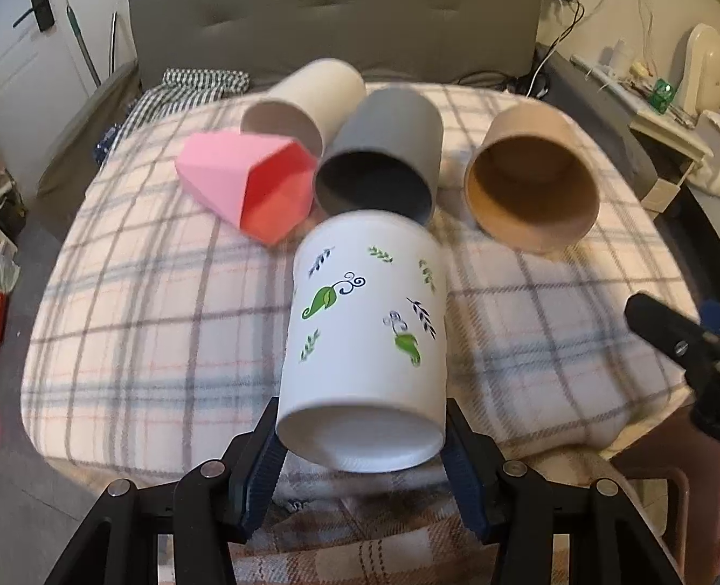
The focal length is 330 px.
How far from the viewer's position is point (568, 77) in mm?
598

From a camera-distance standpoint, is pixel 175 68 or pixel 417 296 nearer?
pixel 417 296

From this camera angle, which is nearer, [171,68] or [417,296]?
[417,296]

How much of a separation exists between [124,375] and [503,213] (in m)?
0.276

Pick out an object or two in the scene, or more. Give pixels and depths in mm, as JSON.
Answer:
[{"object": "plaid blanket", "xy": [158, 329], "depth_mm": 177}]

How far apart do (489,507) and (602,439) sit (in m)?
0.134

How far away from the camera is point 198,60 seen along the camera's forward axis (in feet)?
2.229

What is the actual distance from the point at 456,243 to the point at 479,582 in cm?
19.3

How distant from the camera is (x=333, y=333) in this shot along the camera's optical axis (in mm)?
92

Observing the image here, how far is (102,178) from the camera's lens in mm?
269

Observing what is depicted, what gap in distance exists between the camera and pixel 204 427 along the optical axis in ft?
0.482

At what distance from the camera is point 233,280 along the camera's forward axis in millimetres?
195

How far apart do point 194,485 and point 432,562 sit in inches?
3.95

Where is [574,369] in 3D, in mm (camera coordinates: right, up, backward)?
(126, -43, -162)

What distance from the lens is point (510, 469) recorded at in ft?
0.232

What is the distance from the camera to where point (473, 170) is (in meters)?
0.198

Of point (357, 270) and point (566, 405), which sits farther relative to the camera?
point (566, 405)

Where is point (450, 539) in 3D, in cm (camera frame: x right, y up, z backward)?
(3.7, -9.8, -10.2)
